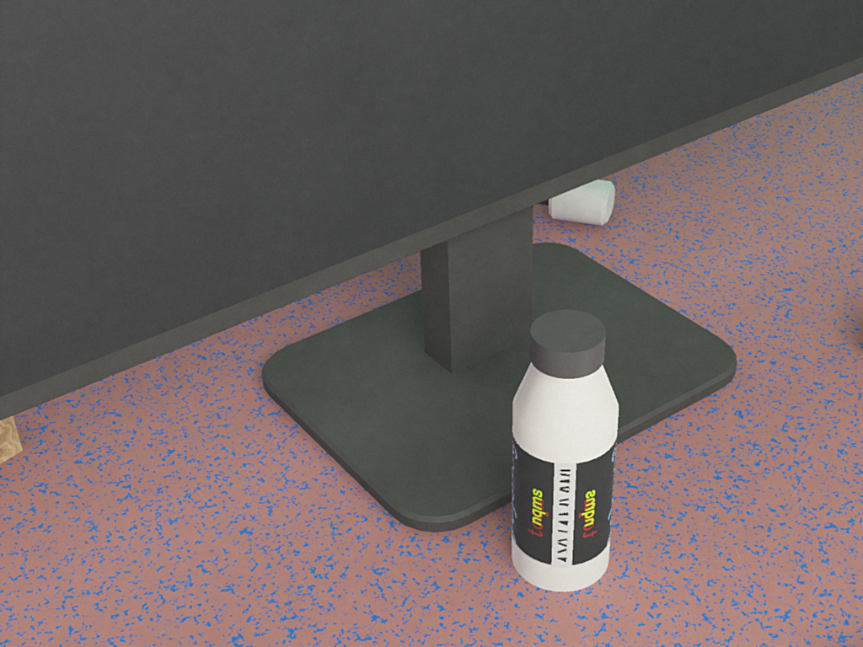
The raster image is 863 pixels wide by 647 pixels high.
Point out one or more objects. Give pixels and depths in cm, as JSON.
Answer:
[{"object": "monitor", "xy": [356, 171], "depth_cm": 56.7}, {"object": "bottle", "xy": [564, 455], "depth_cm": 52.0}]

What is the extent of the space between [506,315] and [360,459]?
11.9cm

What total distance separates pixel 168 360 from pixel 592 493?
0.942 feet

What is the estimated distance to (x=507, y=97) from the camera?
601 millimetres

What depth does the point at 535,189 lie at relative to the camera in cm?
64.1

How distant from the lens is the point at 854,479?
61.8 cm

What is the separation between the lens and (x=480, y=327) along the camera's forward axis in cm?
67.9

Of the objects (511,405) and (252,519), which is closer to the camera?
(252,519)

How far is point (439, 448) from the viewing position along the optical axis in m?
0.63

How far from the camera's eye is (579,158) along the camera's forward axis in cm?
65.0

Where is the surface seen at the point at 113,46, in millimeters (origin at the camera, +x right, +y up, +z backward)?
(-118, 102, -471)

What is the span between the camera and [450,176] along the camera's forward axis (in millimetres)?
602

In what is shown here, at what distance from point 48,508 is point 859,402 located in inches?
16.36

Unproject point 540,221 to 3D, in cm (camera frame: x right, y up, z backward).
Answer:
(7.1, 6.6, -83.0)

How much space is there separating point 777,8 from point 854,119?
0.28 m

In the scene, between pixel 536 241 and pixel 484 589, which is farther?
pixel 536 241

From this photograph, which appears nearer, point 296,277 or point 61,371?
point 61,371

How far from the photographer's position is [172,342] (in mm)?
550
